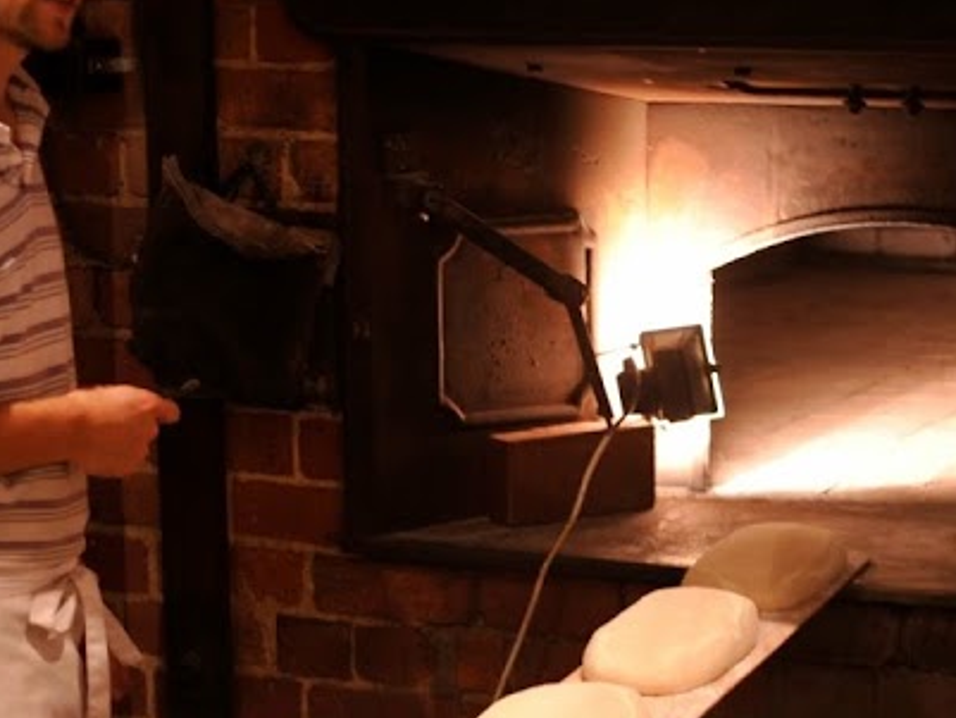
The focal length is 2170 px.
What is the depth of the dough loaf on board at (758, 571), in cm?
263.5
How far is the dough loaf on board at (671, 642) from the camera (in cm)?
240.2
